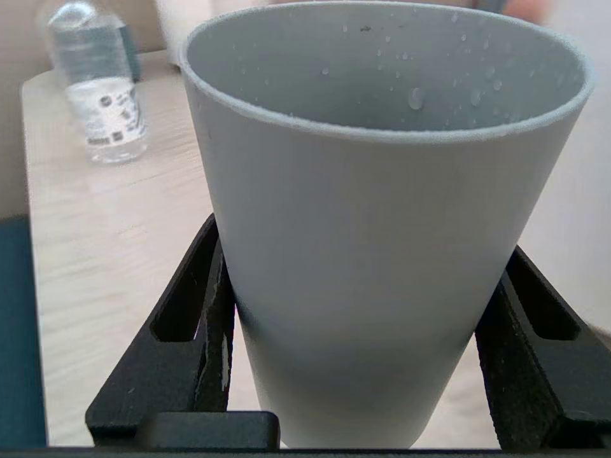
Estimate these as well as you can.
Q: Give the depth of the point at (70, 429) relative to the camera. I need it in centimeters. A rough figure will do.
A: 23 cm
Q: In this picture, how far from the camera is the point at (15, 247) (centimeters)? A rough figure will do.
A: 89 cm
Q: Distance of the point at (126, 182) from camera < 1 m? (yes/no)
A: Yes
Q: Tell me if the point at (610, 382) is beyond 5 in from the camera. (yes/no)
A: No
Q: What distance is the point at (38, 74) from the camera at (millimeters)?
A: 882 mm
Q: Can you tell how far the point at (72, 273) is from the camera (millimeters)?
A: 350 mm
